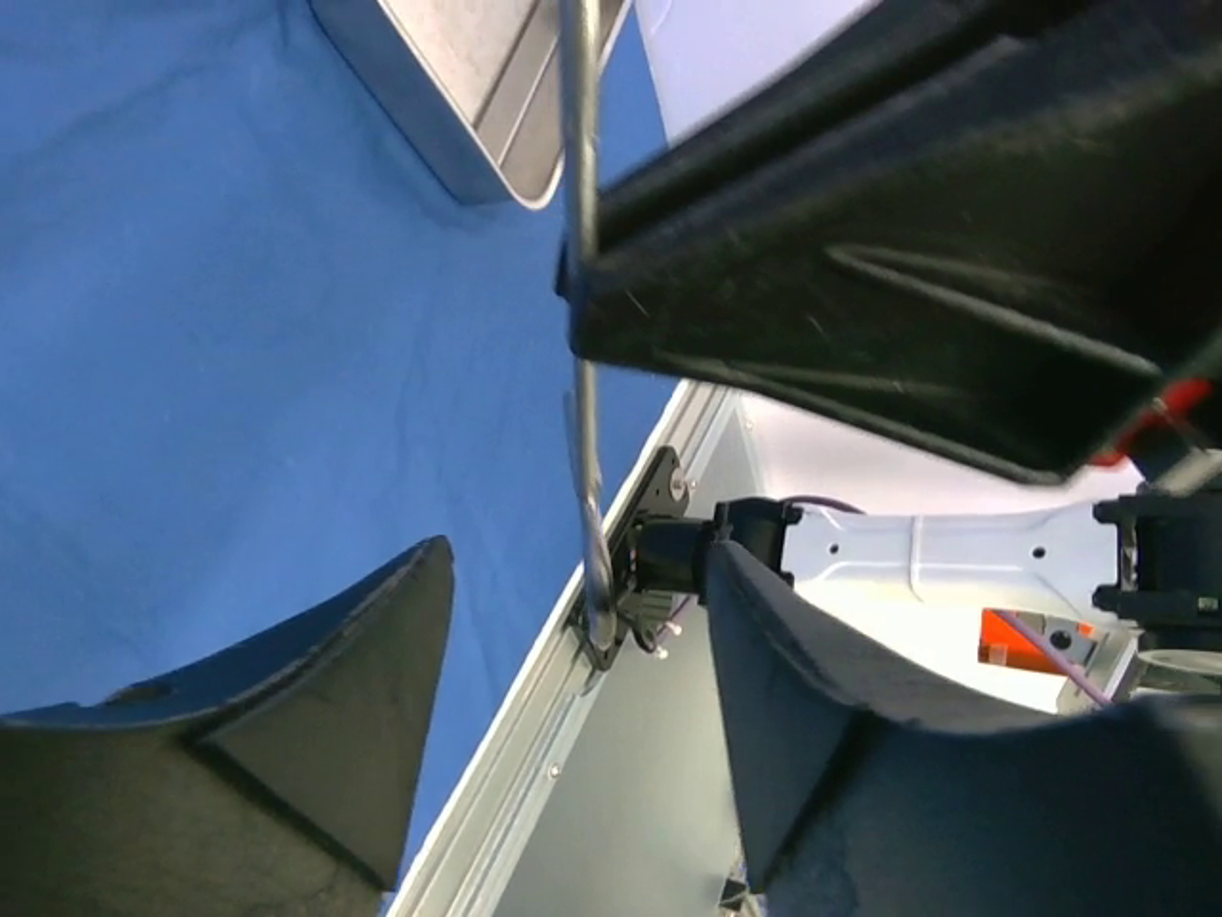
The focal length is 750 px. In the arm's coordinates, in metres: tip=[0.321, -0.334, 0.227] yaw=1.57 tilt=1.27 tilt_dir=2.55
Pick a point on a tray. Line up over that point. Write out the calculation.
Tray: at (464, 71)
Where the gripper would land: (68, 522)
Gap right in the picture ≈ 0.183 m
Gap up in the picture ≈ 0.242 m
Picture right, in the arm's axes = (cos(yaw), sin(yaw)) = (cos(1.57), sin(1.57)) = (0.001, 1.000)
Picture up, in the arm's axes = (-sin(yaw), cos(yaw)) = (-1.000, 0.001)
Move = gap right * picture right + gap up * picture up = 0.183 * (0.001, 1.000) + 0.242 * (-1.000, 0.001) = (-0.242, 0.183) m
Goal = tip + move = (0.321, -0.334) + (-0.242, 0.183) = (0.079, -0.151) m
Distance to move = sqrt((-0.242)^2 + 0.183^2) = 0.303 m
Lined up already (within 0.02 m)? 0.303 >= 0.02, so no
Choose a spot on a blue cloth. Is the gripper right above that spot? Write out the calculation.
Blue cloth: at (287, 363)
Where the gripper would land: (68, 522)
Gap right in the picture ≈ 0.082 m
Gap up in the picture ≈ 0.066 m
Picture right, in the arm's axes = (cos(yaw), sin(yaw)) = (cos(1.57), sin(1.57)) = (0.001, 1.000)
Picture up, in the arm's axes = (-sin(yaw), cos(yaw)) = (-1.000, 0.001)
Move = gap right * picture right + gap up * picture up = 0.082 * (0.001, 1.000) + 0.066 * (-1.000, 0.001) = (-0.066, 0.082) m
Goal = tip + move = (0.321, -0.334) + (-0.066, 0.082) = (0.255, -0.252) m
Distance to move = sqrt((-0.066)^2 + 0.082^2) = 0.105 m
Lined up (within 0.02 m)? 0.105 >= 0.02, so no
